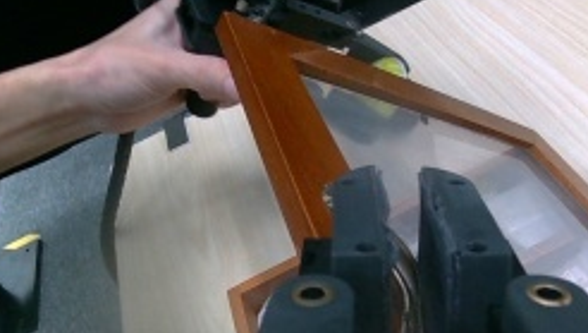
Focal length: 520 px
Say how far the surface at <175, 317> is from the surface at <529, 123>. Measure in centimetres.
29.2
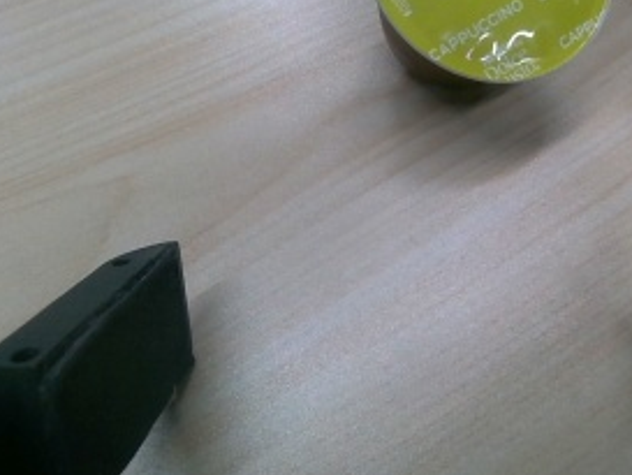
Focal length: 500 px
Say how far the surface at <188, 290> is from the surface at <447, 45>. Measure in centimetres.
7.5
